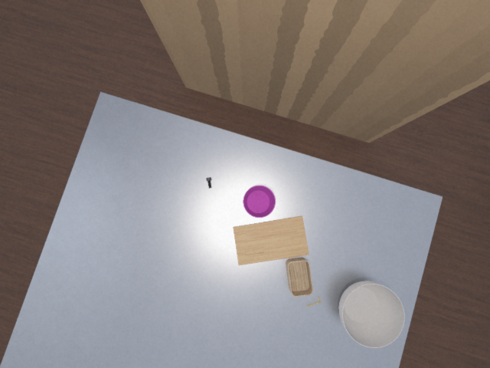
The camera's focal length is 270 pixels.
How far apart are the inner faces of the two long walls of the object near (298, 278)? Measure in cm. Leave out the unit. 5
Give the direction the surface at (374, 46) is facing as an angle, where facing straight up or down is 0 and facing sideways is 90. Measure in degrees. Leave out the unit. 90
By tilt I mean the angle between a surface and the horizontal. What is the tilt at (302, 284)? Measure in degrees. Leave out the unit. 0
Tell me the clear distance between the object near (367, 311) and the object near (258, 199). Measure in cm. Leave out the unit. 28
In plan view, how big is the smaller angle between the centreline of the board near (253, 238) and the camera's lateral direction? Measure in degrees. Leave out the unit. 9
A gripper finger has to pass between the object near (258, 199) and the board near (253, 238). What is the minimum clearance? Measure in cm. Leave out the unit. 2
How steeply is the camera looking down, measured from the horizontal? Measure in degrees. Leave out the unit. 85
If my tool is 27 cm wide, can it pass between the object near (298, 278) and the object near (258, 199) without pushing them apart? Nope
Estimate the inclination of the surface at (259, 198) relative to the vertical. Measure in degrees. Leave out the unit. 90
